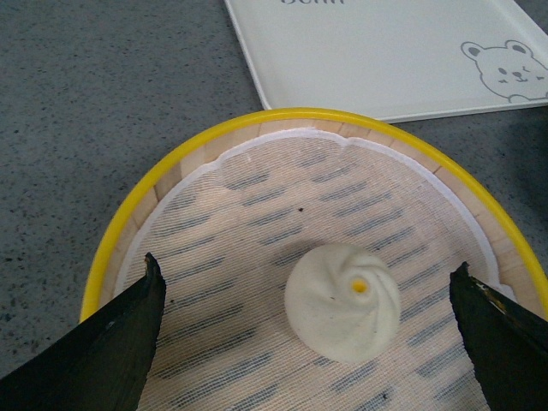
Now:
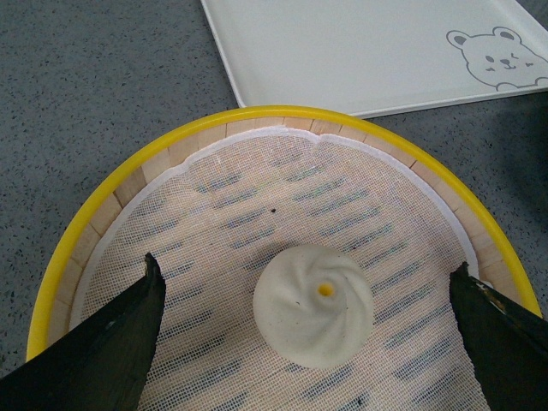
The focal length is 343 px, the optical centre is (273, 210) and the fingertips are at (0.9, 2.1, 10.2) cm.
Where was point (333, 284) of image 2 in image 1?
[367, 282]
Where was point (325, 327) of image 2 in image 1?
[358, 322]
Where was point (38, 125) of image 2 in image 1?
[67, 117]
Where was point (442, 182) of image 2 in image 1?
[464, 188]
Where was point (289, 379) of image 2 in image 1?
[318, 372]
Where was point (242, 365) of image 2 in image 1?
[273, 357]
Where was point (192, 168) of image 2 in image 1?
[223, 165]
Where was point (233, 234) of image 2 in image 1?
[262, 231]
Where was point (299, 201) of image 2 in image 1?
[325, 201]
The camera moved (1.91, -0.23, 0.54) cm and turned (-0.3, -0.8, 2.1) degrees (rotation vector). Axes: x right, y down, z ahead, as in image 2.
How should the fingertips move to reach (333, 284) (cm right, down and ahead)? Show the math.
In image 1: (367, 282)
Lens distortion: small
With the camera's turn undone = (367, 282) rotated by (0.3, 0.8, -2.1) degrees = (375, 277)
Disparity in x = 375 - 333 = 42 px
Pixels from centre = 375 - 273 = 102 px
Depth = (focal length × move right - pixels from centre × move ahead) / disparity = (343 × 1.91 - 102 × 0.54) / 42 = (655.13 - 55.08) / 42 = 600.05 / 42 = 14.3 cm
Right of the camera = (x - centre x) × depth / focal length = (333 - 273) × 14.3 / 343 = 2.5 cm
Down from the camera = (y - centre y) × depth / focal length = (284 - 210) × 14.3 / 343 = 3.1 cm
Offset = (right, down, depth) - fingertips = (2.5, 3.1, 14.3) - (0.9, 2.1, 10.2) = (1.6, 1.0, 4.1) cm
Would closing now pinch that exact spot? no
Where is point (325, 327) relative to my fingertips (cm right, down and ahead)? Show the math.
In image 1: (358, 322)
Lens distortion: small
With the camera's turn undone = (358, 322) rotated by (0.3, 0.8, -2.1) degrees = (367, 317)
Disparity in x = 367 - 325 = 42 px
Pixels from centre = 367 - 273 = 94 px
Depth = (focal length × move right - pixels from centre × move ahead) / disparity = (343 × 1.91 - 94 × 0.54) / 42 = (655.13 - 50.76) / 42 = 604.37 / 42 = 14.4 cm
Right of the camera = (x - centre x) × depth / focal length = (325 - 273) × 14.4 / 343 = 2.2 cm
Down from the camera = (y - centre y) × depth / focal length = (327 - 210) × 14.4 / 343 = 4.9 cm
Offset = (right, down, depth) - fingertips = (2.2, 4.9, 14.4) - (0.9, 2.1, 10.2) = (1.3, 2.8, 4.2) cm
Would closing now pinch that exact spot? no
